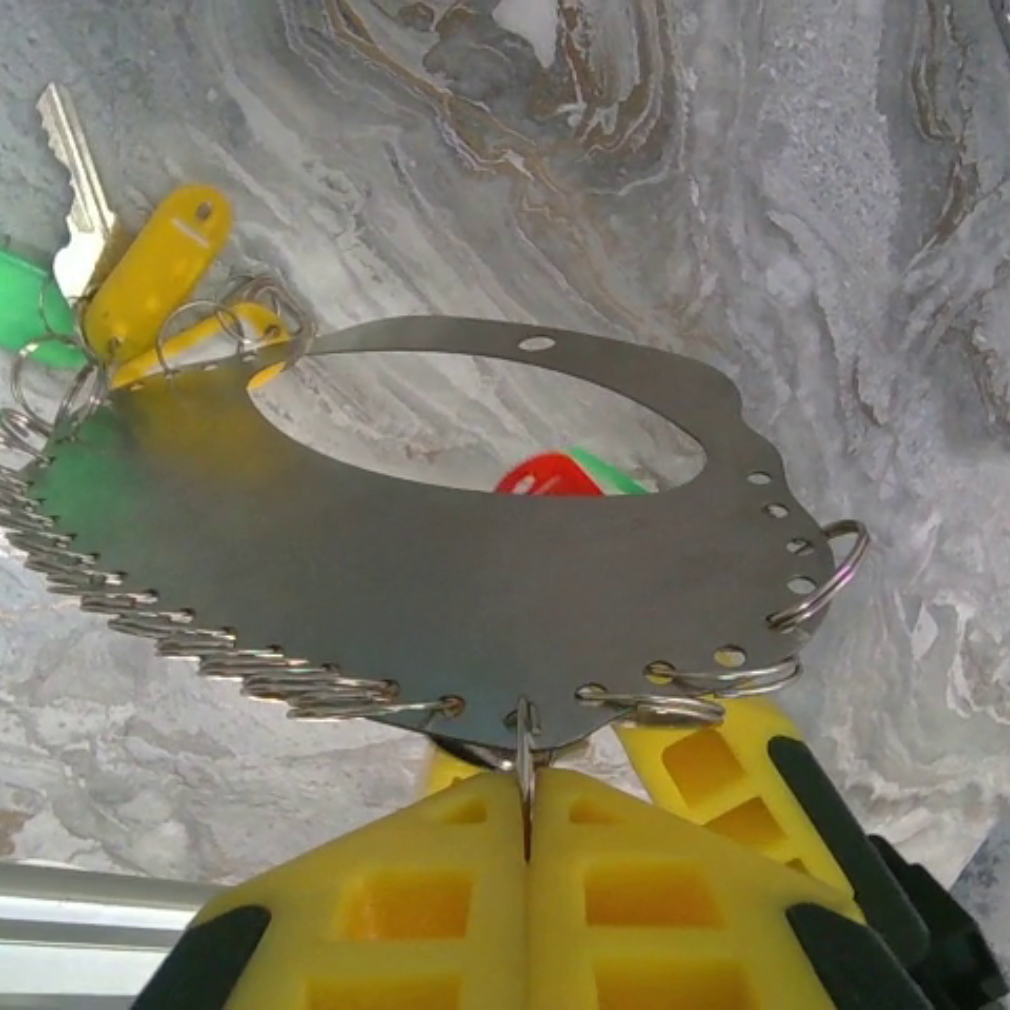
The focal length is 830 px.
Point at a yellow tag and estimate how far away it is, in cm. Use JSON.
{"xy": [184, 236], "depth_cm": 19.5}
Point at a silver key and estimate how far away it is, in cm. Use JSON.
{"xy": [81, 261], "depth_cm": 19.6}
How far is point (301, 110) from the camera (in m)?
0.21
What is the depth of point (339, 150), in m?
0.21
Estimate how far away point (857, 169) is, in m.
0.30
